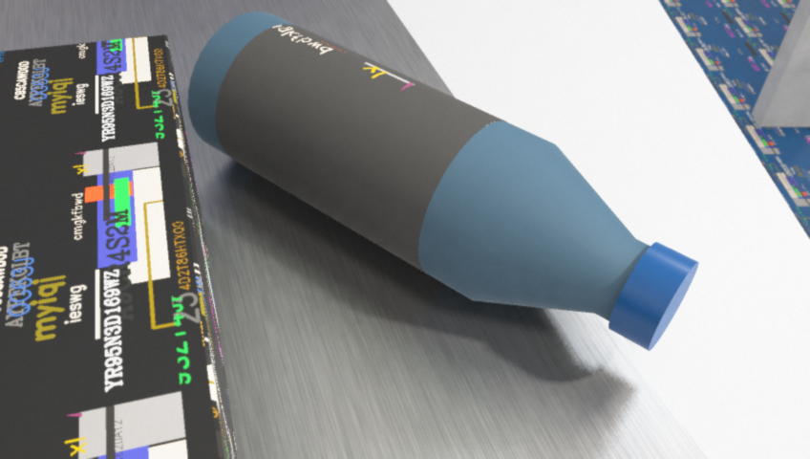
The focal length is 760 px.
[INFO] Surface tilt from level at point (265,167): 77°
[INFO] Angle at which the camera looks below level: 43°
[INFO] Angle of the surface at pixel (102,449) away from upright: 90°
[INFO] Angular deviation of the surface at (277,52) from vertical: 75°
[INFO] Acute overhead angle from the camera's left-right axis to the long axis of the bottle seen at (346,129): 38°
